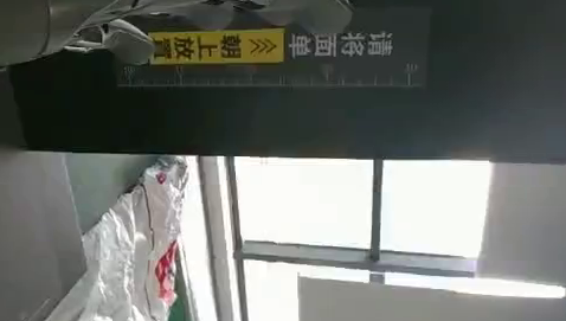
<question>distance camera pixel (199, 47)</question>
<answer>312 mm</answer>
<question>distance camera pixel (319, 223)</question>
<answer>3049 mm</answer>
<question>distance camera pixel (302, 254)</question>
<answer>3164 mm</answer>
<question>distance camera pixel (193, 148)</question>
<answer>341 mm</answer>
